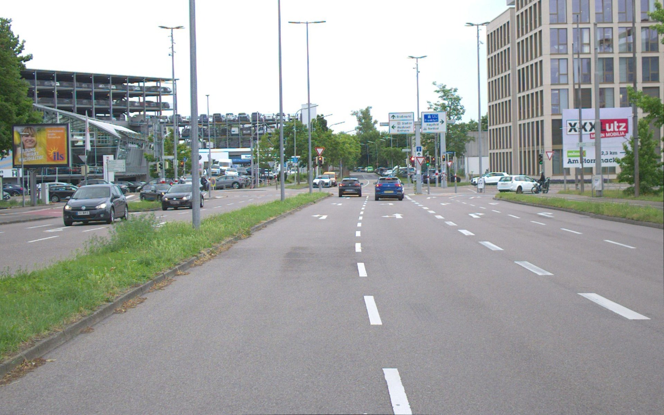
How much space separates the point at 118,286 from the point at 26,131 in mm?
65306

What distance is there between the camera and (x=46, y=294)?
13.3 meters

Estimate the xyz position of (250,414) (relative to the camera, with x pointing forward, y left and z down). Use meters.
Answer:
(7.54, 0.50, 1.33)

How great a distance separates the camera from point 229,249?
2378cm

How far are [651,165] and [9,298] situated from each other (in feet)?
174

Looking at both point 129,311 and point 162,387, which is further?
point 129,311

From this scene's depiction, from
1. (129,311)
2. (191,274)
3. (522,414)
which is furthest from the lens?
(191,274)

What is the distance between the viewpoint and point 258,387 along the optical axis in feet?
28.0

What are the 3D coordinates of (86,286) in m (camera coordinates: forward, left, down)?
(12.77, 2.63, 0.89)

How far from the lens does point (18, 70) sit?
254ft

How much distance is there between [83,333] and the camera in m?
11.2

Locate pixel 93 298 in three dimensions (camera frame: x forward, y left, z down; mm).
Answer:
(12578, 2512, 1001)

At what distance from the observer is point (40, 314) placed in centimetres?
1106

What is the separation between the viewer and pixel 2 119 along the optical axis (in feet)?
254

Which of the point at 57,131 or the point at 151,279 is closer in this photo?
the point at 151,279

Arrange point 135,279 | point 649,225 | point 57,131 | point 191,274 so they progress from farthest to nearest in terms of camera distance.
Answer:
1. point 57,131
2. point 649,225
3. point 191,274
4. point 135,279

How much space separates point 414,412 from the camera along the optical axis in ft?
25.0

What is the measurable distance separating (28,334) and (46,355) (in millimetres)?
274

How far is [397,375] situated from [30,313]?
12.9 feet

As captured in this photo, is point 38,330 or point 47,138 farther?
point 47,138

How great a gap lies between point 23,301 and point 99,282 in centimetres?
154

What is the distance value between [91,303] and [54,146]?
66583mm

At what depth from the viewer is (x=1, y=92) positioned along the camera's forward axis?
76.2 meters
